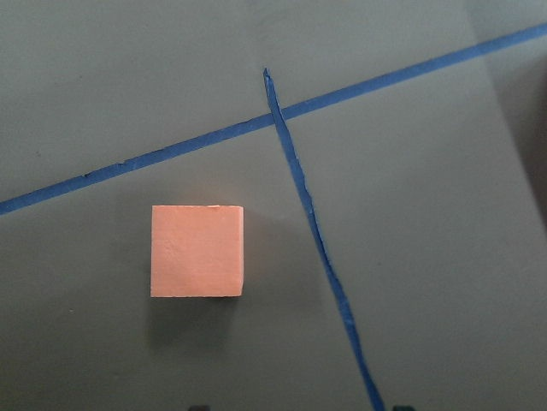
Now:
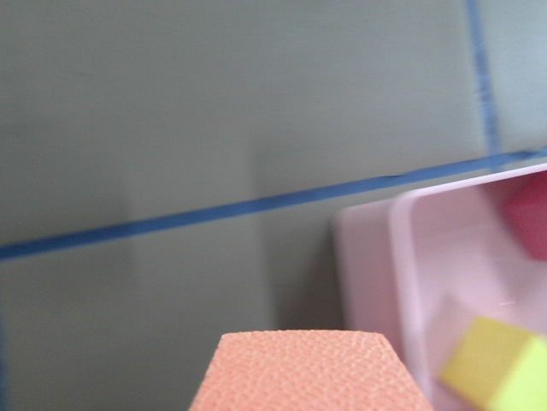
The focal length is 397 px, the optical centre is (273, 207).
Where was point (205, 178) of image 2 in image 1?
[394, 41]
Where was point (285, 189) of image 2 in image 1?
[462, 44]
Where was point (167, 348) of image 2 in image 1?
[377, 182]
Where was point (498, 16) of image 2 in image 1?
out of view
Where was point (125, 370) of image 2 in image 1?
[346, 200]
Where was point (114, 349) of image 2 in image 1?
[337, 184]
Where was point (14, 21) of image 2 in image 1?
out of view
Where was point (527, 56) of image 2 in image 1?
out of view
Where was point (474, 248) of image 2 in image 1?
out of view
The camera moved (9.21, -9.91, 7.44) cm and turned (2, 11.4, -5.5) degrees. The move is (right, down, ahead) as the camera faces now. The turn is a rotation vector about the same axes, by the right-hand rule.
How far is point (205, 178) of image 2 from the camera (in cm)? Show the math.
Match in image 1: (394, 41)
Lens distortion: small
With the camera's turn undone = (394, 41) rotated by (-2, -11.4, 5.5) degrees = (324, 72)
Parallax in x = 324 - 205 = 119 px
Pixels from centre = 324 - 273 = 51 px
Depth = (focal length * move right - pixels from centre * move ahead) / parallax = (397 * 9.21 - 51 * 7.44) / 119 = (3656.37 - 379.44) / 119 = 3276.93 / 119 = 27.5 cm
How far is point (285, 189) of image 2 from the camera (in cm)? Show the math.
Match in image 1: (462, 44)
Lens distortion: small
With the camera's turn undone = (462, 44) rotated by (-2, -11.4, 5.5) degrees = (383, 85)
Parallax in y = 85 - 189 = -104 px
Pixels from centre = 85 - 207 = -122 px
Depth = (focal length * move down - pixels from centre * move ahead) / parallax = (397 * (-9.91) - (-122) * 7.44) / (-104) = (-3934.27 - (-907.68)) / (-104) = -3026.59 / (-104) = 29.1 cm
